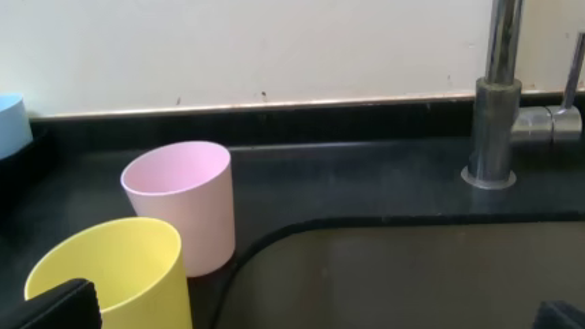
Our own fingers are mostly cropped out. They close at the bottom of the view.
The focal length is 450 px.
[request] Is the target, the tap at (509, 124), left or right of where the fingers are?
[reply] right
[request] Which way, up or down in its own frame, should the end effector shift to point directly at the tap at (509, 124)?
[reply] down
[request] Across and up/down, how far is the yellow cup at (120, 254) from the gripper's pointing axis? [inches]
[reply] 4.7 inches left and 4.0 inches down
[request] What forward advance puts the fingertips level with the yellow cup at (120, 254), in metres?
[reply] ~0.137 metres
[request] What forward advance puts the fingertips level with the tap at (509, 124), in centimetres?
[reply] ~28.4 centimetres
